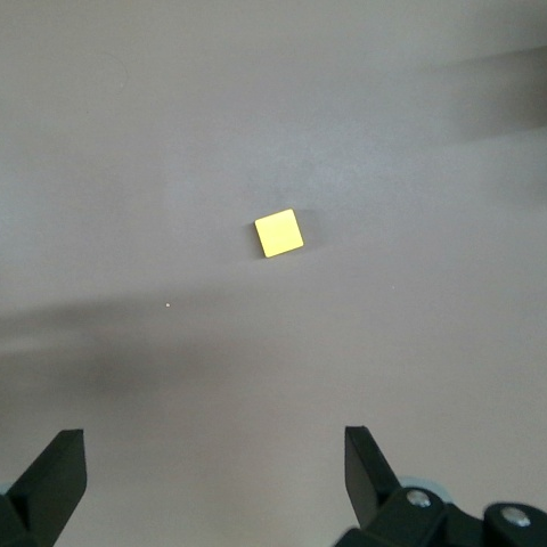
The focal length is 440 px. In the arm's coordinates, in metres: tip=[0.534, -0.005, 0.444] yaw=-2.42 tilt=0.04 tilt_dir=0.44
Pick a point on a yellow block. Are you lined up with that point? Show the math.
Yellow block: pixel (278, 234)
Going straight down, the gripper lands at: (247, 285)
Error right in the picture: about 0.040 m
Error up in the picture: about 0.070 m
Picture right, in the arm's axes = (cos(yaw), sin(yaw)) = (cos(-2.42), sin(-2.42)) = (-0.751, -0.661)
Picture up, in the arm's axes = (-sin(yaw), cos(yaw)) = (0.661, -0.751)
Move = error right * picture right + error up * picture up = 0.040 * (-0.751, -0.661) + 0.070 * (0.661, -0.751) = (0.016, -0.079) m
Target = tip + move = (0.534, -0.005) + (0.016, -0.079) = (0.550, -0.084) m
Distance to move = sqrt(0.016^2 + (-0.079)^2) = 0.081 m
Lined up (within 0.02 m)? 0.081 >= 0.02, so no
